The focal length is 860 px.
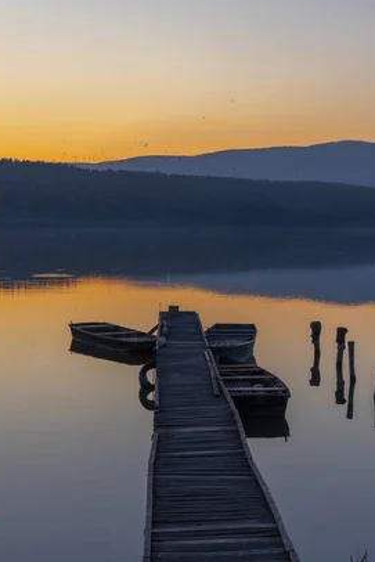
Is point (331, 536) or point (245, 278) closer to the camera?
point (331, 536)

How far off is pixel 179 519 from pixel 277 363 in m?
21.5

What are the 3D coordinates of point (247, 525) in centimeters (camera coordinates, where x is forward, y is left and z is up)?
(1184, -82, -339)

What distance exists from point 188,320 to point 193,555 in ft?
85.6

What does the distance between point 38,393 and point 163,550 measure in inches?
639

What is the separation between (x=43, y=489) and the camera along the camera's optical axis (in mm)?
17059

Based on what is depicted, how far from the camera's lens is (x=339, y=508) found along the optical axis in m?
16.0

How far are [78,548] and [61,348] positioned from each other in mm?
22744

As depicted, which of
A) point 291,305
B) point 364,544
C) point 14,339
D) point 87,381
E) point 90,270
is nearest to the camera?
point 364,544

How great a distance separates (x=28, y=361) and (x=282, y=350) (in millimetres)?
10679

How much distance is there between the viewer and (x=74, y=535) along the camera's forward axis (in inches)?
571

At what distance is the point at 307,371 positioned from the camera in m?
31.5

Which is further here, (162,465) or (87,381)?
(87,381)

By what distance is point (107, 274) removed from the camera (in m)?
75.7

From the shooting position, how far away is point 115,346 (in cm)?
3399

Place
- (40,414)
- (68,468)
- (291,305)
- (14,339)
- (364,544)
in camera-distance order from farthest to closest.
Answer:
(291,305)
(14,339)
(40,414)
(68,468)
(364,544)

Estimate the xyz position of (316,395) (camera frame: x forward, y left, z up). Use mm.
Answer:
(27378, -4111, -3647)

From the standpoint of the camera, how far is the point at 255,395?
22.4 meters

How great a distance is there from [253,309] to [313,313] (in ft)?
13.4

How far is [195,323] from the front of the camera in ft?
118

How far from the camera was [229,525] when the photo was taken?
39.0 ft

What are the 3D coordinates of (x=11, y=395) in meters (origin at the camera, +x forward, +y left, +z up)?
(26.30, 5.34, -3.47)

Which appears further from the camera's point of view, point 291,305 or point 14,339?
point 291,305
